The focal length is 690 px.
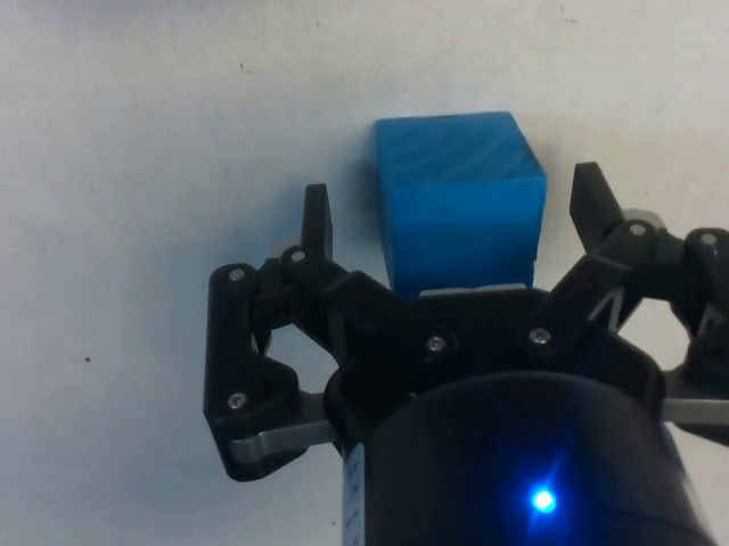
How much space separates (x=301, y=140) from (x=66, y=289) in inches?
4.67

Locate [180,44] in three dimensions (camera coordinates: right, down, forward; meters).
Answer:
(-0.061, -0.079, 0.229)

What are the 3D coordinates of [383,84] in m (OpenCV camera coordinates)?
(0.006, -0.070, 0.243)

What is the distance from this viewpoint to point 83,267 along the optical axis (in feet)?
0.923

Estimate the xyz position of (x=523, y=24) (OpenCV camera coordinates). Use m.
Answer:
(0.052, -0.087, 0.233)

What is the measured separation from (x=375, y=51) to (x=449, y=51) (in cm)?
2.5

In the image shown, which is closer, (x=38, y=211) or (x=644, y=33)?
(x=644, y=33)

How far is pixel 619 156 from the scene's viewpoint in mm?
267

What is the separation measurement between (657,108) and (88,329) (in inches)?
9.69

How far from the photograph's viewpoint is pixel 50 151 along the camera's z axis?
249 mm

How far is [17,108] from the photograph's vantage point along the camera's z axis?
0.239 metres

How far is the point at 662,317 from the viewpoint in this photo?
0.320 m

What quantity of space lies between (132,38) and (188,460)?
0.711ft

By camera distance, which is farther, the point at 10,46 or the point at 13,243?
the point at 13,243

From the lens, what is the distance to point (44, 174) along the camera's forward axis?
0.255m

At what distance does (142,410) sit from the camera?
0.334 meters

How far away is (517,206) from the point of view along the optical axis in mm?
214

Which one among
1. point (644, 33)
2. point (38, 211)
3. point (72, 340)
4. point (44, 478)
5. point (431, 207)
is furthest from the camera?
point (44, 478)

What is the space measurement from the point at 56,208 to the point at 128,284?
0.137ft

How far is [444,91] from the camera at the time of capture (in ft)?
0.807

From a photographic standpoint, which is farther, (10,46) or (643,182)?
(643,182)

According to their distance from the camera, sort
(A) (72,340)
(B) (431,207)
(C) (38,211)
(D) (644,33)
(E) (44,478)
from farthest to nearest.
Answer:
(E) (44,478) > (A) (72,340) > (C) (38,211) > (D) (644,33) > (B) (431,207)

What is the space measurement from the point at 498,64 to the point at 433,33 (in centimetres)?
2.6
